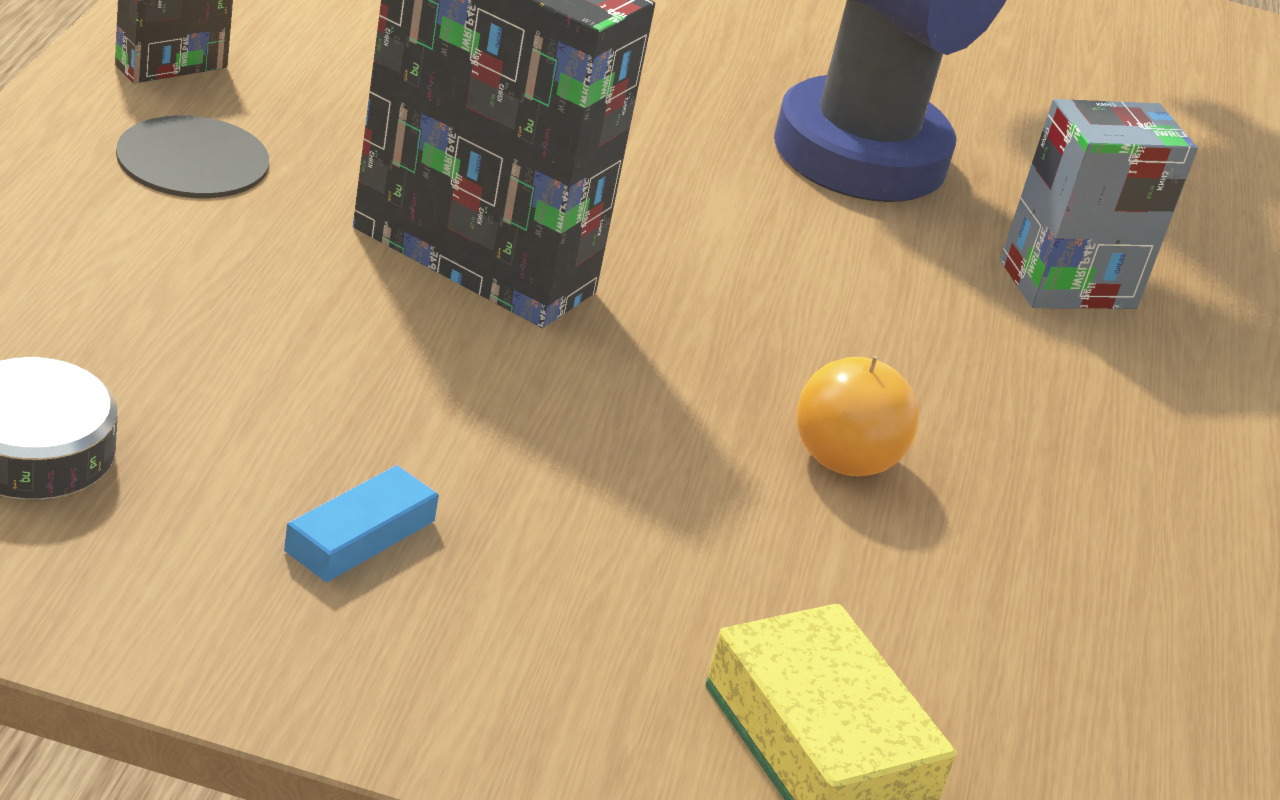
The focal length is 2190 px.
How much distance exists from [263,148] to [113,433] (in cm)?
35.1

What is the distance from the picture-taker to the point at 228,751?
1.009 m

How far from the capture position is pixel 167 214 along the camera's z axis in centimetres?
136.0

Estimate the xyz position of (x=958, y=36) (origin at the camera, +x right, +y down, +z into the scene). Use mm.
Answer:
(216, -247, 1487)

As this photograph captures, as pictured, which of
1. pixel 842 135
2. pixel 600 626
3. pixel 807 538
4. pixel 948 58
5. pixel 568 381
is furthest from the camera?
pixel 948 58

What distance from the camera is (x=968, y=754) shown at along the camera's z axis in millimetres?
1097

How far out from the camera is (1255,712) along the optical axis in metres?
1.165

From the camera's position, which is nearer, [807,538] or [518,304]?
[807,538]

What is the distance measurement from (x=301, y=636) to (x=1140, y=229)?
656 mm

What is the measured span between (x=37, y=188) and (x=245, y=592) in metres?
0.388

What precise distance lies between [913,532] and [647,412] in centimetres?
17.1

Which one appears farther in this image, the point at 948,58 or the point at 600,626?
the point at 948,58

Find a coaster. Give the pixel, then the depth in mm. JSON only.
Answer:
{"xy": [192, 156], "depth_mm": 1413}

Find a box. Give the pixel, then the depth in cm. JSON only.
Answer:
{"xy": [501, 141], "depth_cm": 128.9}

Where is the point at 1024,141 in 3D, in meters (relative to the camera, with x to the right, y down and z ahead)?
(0.291, -0.195, 1.656)

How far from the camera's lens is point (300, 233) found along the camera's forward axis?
1.370 meters

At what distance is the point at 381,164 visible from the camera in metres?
1.349

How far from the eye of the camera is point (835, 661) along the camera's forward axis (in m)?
1.075

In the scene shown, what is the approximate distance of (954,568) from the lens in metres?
1.217
